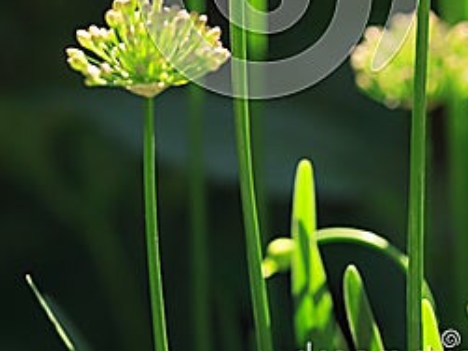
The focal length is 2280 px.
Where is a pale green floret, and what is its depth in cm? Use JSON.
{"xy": [146, 47], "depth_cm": 57.1}
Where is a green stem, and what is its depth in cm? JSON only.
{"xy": [461, 6], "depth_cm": 80.1}
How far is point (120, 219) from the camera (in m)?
1.00
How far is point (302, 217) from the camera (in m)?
0.62
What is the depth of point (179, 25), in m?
0.57
